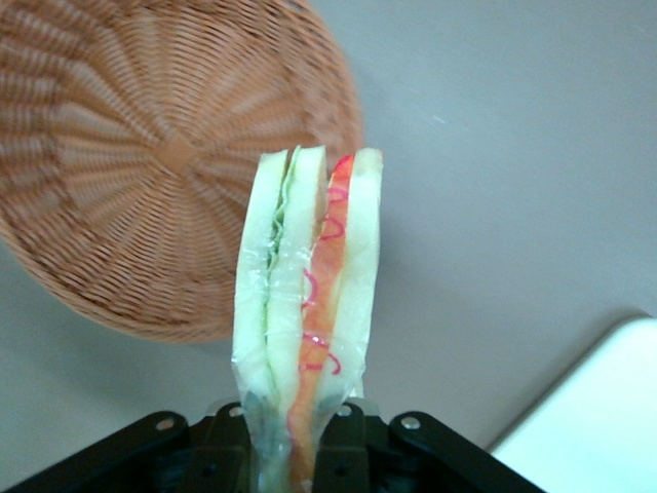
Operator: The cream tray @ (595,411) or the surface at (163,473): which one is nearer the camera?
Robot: the surface at (163,473)
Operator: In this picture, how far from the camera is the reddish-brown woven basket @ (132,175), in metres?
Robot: around 0.331 m
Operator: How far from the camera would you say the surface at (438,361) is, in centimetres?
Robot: around 37.7 cm
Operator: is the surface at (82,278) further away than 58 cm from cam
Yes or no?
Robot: no
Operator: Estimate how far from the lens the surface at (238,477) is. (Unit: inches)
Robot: around 3.4 in
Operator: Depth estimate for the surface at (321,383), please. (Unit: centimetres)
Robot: around 11.5 cm
